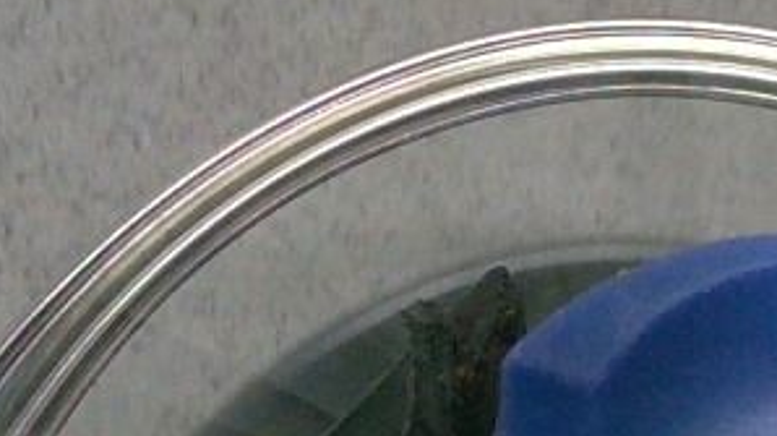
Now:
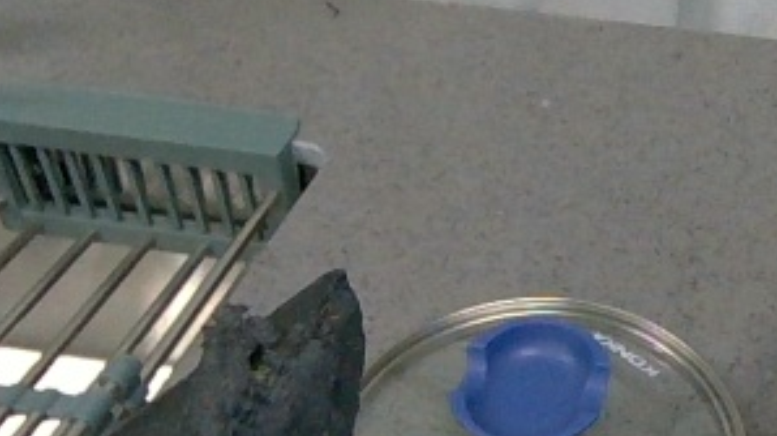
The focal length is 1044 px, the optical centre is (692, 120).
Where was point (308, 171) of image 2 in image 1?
out of view
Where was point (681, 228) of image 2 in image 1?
[62, 200]
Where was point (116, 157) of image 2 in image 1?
out of view
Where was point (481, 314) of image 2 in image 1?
out of view
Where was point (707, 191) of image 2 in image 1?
[138, 105]
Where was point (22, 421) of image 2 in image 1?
out of view
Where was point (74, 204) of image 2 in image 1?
out of view
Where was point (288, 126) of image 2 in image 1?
out of view
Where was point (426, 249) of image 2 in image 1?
out of view
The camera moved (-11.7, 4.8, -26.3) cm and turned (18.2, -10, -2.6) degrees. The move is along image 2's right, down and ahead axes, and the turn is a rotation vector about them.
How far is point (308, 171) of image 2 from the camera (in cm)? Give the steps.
Same point in image 1: out of view, so can't triangulate
Depth by eye: about 60.1 cm
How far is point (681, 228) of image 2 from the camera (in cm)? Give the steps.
Same point in image 1: (62, 200)
Lens distortion: small
Without the rotation = (62, 200) rotated by (-18.2, 10, 2.6) degrees = (246, 506)
Parallax in x = 246 - 681 = -435 px
Pixels from centre = 246 - 692 = -446 px
Depth = (focal length * move right - pixels from centre * move ahead) / parallax = (1044 * (-11.7) - (-446) * (-26.3)) / (-435) = (-12214.8 - 11729.8) / (-435) = -23944.6 / (-435) = 55.0 cm
